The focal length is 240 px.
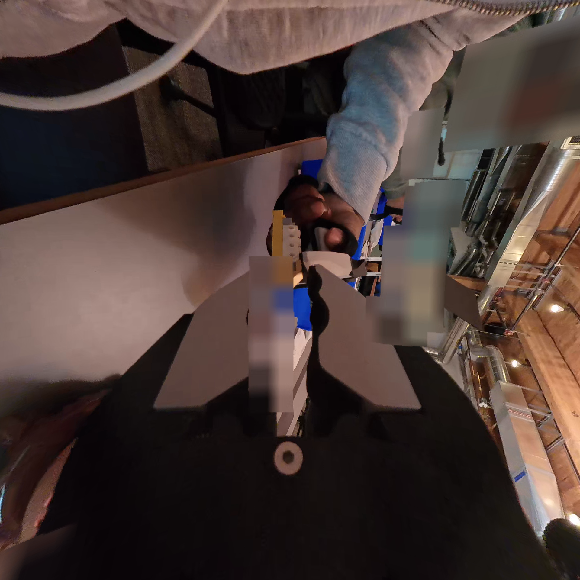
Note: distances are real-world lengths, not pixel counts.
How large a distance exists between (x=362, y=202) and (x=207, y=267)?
0.583ft

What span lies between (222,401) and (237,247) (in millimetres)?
242

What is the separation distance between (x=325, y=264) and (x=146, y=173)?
27.4 cm

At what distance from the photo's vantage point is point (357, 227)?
256mm

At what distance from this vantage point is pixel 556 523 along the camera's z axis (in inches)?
47.87

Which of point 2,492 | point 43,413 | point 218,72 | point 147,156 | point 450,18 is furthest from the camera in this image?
point 147,156

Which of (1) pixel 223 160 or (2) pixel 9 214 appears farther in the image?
(1) pixel 223 160

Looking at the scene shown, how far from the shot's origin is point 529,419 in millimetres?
3031

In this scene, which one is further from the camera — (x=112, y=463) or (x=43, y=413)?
(x=43, y=413)

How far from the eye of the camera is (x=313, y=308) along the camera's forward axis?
105mm

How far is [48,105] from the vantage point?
113 millimetres

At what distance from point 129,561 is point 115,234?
170 mm

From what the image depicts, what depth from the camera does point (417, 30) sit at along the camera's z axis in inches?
8.60

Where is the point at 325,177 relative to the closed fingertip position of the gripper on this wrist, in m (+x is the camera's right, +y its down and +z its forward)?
(0.038, -0.105, 0.105)

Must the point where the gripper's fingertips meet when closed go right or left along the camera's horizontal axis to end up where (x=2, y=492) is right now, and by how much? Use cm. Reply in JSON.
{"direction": "left", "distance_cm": 13.1}

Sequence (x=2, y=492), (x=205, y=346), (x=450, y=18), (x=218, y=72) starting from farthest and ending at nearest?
(x=218, y=72), (x=450, y=18), (x=2, y=492), (x=205, y=346)

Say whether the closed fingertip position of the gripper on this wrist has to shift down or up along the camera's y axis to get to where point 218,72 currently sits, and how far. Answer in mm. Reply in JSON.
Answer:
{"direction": "up", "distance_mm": 220}

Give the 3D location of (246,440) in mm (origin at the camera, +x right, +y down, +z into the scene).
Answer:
(-9, 32, 52)

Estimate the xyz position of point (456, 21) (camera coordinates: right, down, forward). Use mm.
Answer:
(139, -224, 203)

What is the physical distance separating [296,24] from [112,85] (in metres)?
0.088

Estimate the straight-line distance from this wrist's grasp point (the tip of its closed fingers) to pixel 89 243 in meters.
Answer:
0.121

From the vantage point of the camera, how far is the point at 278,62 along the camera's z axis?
131mm

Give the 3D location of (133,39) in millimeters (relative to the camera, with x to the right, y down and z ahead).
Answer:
(-197, -317, 308)

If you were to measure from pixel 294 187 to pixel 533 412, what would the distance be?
17.045 feet

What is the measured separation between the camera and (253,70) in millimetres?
137

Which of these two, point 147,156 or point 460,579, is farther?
point 147,156

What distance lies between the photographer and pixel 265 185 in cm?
31.5
